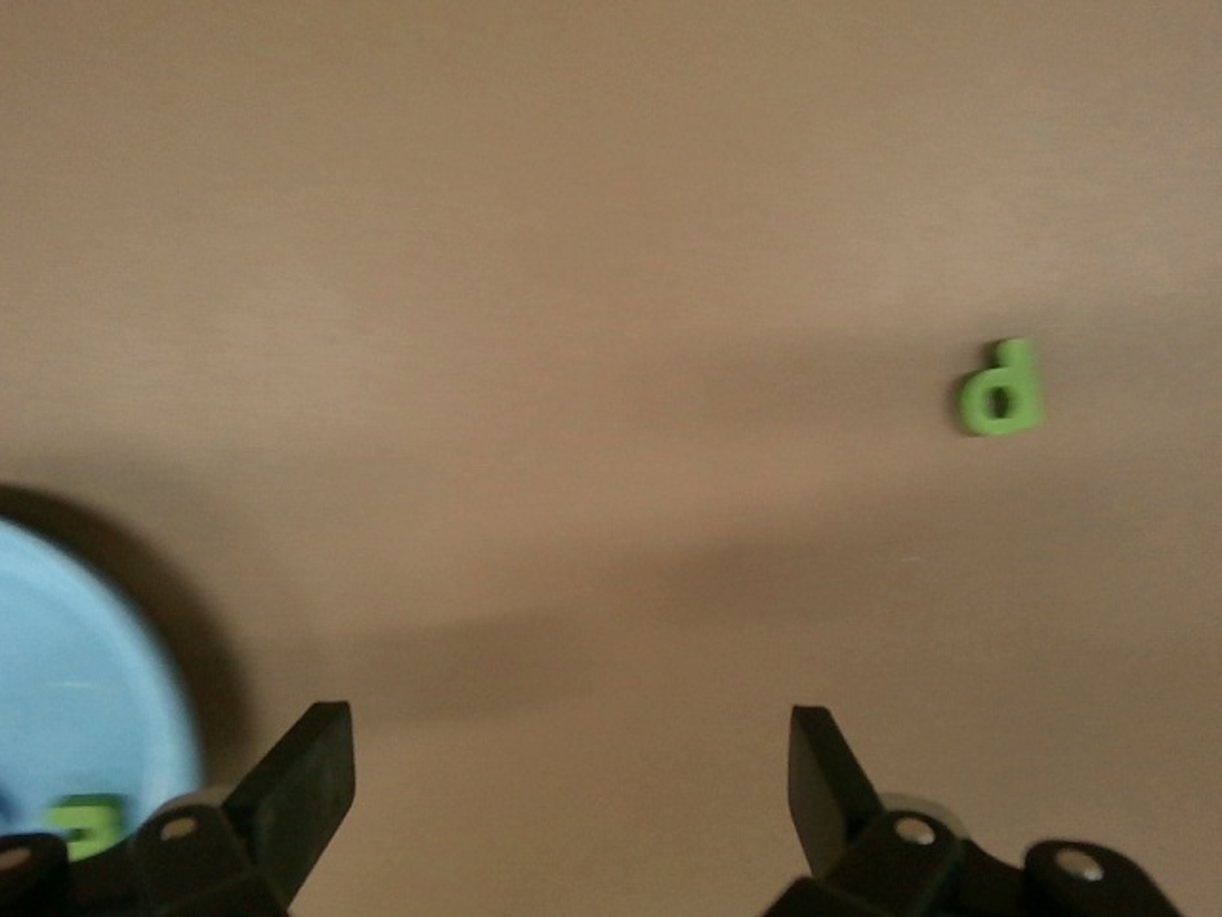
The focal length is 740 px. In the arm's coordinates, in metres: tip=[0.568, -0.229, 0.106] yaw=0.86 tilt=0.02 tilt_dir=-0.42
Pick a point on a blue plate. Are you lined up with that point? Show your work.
Blue plate: pixel (100, 746)
Going straight down, the gripper lands at: (587, 601)
Offset right in the image ~ -0.186 m
Offset up in the image ~ -0.052 m
Image right, in the arm's axes = (cos(yaw), sin(yaw)) = (cos(0.86), sin(0.86)) = (0.652, 0.758)
Image up, in the arm's axes = (-sin(yaw), cos(yaw)) = (-0.758, 0.652)
Move = offset right * image right + offset up * image up = -0.186 * (0.652, 0.758) + (-0.052) * (-0.758, 0.652) = (-0.082, -0.175) m
Target = tip + move = (0.568, -0.229) + (-0.082, -0.175) = (0.486, -0.404) m
Distance to move = sqrt((-0.082)**2 + (-0.175)**2) = 0.193 m
Lined up (within 0.02 m)? 0.193 >= 0.02, so no
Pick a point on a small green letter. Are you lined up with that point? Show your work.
Small green letter: pixel (999, 400)
Going straight down, the gripper lands at: (587, 601)
Offset right in the image ~ 0.150 m
Offset up in the image ~ 0.071 m
Image right, in the arm's axes = (cos(yaw), sin(yaw)) = (cos(0.86), sin(0.86)) = (0.652, 0.758)
Image up, in the arm's axes = (-sin(yaw), cos(yaw)) = (-0.758, 0.652)
Move = offset right * image right + offset up * image up = 0.150 * (0.652, 0.758) + 0.071 * (-0.758, 0.652) = (0.044, 0.160) m
Target = tip + move = (0.568, -0.229) + (0.044, 0.160) = (0.612, -0.069) m
Distance to move = sqrt(0.044**2 + 0.160**2) = 0.166 m
Lined up (within 0.02 m)? 0.166 >= 0.02, so no
